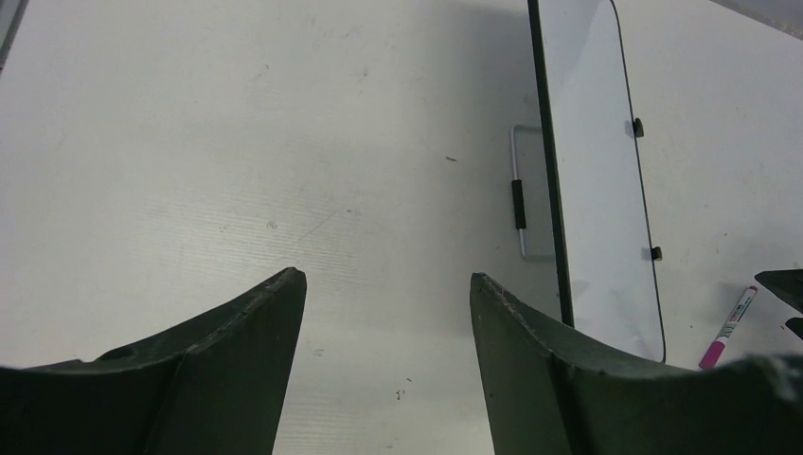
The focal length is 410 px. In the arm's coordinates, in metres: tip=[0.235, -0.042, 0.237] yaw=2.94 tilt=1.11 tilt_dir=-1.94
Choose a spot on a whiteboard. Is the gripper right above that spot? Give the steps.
Whiteboard: pixel (606, 270)
Where the gripper would land: (315, 300)
Offset right in the image ≈ 0.248 m
Offset up in the image ≈ 0.027 m
Image right, in the arm's axes = (cos(yaw), sin(yaw)) = (cos(2.94), sin(2.94)) = (-0.980, 0.200)
Image up, in the arm's axes = (-sin(yaw), cos(yaw)) = (-0.200, -0.980)
Move = offset right * image right + offset up * image up = 0.248 * (-0.980, 0.200) + 0.027 * (-0.200, -0.980) = (-0.248, 0.023) m
New position = tip + move = (0.235, -0.042) + (-0.248, 0.023) = (-0.013, -0.019) m
Length of the move = sqrt((-0.248)^2 + 0.023^2) = 0.249 m
Lined up (within 0.02 m)? 0.249 >= 0.02, so no
